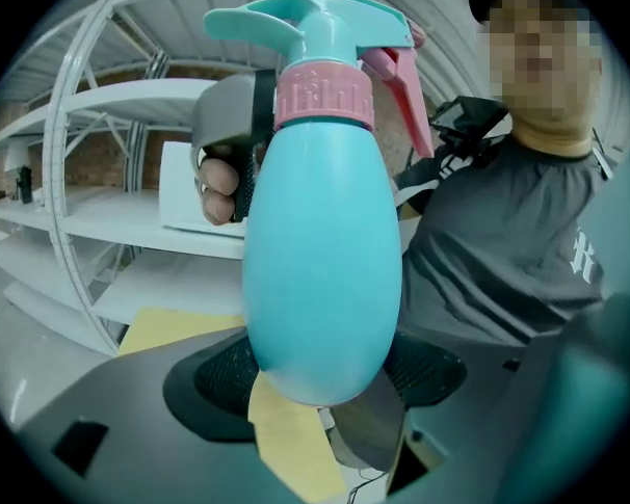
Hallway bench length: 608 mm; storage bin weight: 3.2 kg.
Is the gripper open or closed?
Partly open, around the bottle
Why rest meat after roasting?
Resting helps the meat keep more of its juices when it is cut.
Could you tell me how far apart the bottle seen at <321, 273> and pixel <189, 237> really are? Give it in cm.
Approx. 50.9cm.
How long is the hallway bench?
608 mm
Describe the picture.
A teal spray bottle with a pink collar and trigger stands between dark gripper pads, with white shelves behind it and a person in a dark shirt on the right.
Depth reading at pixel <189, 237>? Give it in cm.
Approx. 39.2cm.
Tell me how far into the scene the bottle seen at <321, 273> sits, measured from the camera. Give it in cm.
Approx. 4.7cm.
